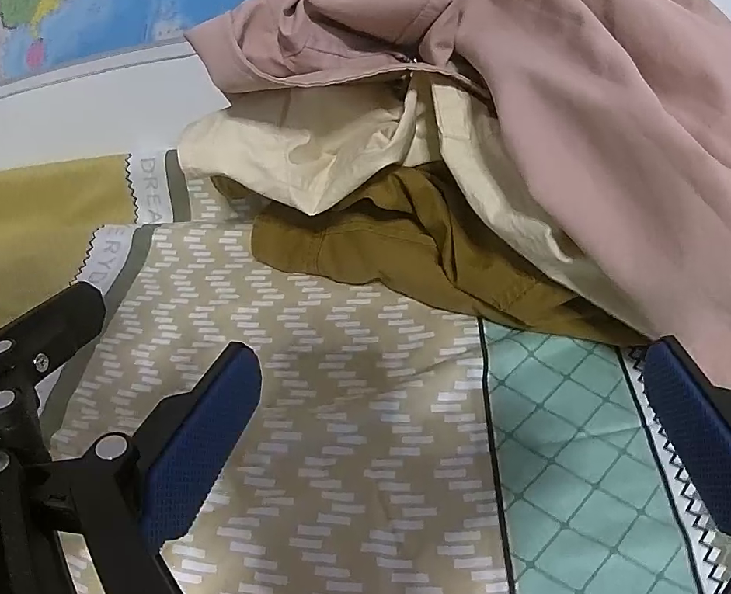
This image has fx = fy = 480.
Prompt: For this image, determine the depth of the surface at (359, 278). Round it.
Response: I'd estimate 32 cm.

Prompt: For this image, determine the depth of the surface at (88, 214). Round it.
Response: I'd estimate 45 cm.

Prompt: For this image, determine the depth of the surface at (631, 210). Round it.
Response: I'd estimate 19 cm.

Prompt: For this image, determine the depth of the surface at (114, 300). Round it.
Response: I'd estimate 34 cm.

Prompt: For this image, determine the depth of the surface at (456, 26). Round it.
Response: I'd estimate 22 cm.

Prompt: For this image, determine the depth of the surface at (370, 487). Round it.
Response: I'd estimate 22 cm.

